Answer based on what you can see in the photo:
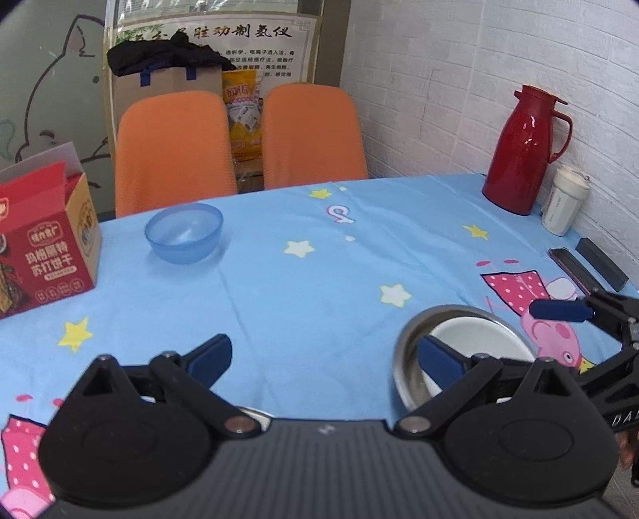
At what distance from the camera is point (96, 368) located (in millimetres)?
67

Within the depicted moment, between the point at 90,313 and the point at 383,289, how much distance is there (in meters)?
0.336

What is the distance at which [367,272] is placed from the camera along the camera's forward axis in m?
0.353

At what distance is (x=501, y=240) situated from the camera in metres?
0.460

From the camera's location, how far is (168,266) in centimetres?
31.8

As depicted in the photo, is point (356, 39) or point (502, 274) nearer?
point (502, 274)

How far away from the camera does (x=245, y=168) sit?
3.589 ft

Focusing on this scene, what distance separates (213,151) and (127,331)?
0.644 m

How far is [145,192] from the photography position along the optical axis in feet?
2.318

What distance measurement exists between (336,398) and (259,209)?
1.021 ft

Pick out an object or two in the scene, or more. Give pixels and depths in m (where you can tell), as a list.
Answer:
- red cracker box (44, 248)
- black bar (603, 264)
- white cup (565, 206): 0.475 m
- blue plastic bowl (184, 232): 0.372 m
- phone (571, 268): 0.408 m
- red thermos (523, 152): 0.500 m

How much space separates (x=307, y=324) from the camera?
0.281 m

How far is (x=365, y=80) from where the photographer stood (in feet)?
3.547

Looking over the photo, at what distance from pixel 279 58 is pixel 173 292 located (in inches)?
48.18

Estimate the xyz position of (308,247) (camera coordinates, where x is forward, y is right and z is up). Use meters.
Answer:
(0.379, -0.029, 0.023)

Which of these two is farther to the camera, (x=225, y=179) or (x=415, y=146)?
(x=415, y=146)

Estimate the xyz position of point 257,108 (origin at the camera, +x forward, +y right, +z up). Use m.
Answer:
(1.104, -0.310, 0.661)
